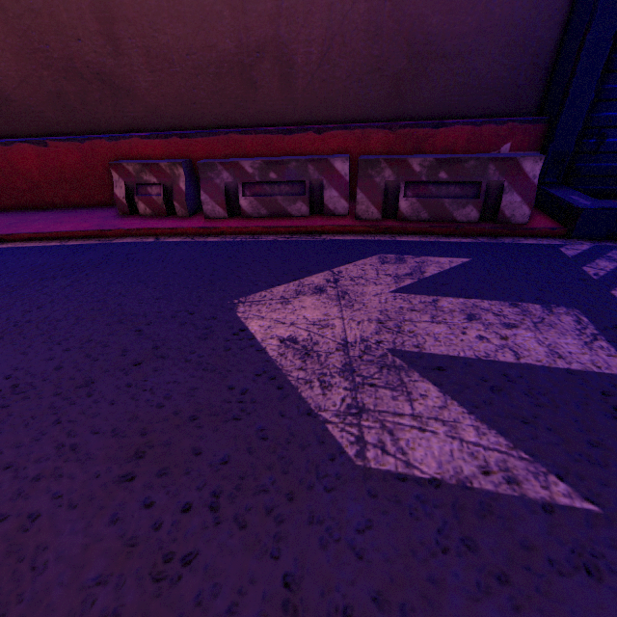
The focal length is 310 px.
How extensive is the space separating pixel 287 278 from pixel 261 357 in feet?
4.55

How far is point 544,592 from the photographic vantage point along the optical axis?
1220mm

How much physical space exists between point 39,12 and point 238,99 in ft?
11.5

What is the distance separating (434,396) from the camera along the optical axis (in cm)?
206

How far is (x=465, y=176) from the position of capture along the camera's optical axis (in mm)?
4441

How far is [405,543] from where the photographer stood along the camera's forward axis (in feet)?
4.51

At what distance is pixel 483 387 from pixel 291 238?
3421mm

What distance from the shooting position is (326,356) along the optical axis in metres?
2.45

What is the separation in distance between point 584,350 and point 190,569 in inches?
116

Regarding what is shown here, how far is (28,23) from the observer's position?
5.35 m

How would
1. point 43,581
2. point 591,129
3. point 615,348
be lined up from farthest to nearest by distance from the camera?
point 591,129, point 615,348, point 43,581

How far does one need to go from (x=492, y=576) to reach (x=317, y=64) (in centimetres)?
692

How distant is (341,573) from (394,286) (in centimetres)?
258

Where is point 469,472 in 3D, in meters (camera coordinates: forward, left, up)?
(1.63, -0.85, -0.87)

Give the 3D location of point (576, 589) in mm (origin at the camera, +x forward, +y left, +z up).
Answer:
(1224, -1061, -1115)

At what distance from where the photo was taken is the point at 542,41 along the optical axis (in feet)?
16.1

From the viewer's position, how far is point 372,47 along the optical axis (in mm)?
5305

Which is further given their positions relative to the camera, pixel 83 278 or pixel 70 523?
pixel 83 278

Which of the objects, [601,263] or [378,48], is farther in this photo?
[378,48]

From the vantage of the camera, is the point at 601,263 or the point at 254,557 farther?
the point at 601,263

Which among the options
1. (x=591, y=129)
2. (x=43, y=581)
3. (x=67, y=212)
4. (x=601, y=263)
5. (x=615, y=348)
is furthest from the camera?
(x=67, y=212)

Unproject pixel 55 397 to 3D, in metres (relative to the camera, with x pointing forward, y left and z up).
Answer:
(2.19, 1.79, -0.63)

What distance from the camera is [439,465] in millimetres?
1668
